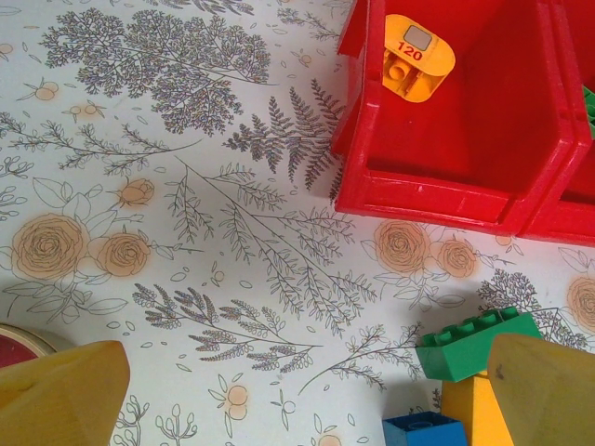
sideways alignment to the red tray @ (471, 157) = 12.6 cm right
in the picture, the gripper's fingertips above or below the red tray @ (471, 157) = below
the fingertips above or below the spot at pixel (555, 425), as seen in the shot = above
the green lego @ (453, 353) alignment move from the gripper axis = 8.1 cm right, 7.7 cm down
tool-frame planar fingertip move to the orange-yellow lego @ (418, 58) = 8.1 cm right, 6.6 cm up
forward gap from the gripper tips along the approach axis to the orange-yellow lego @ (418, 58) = 21.2 cm
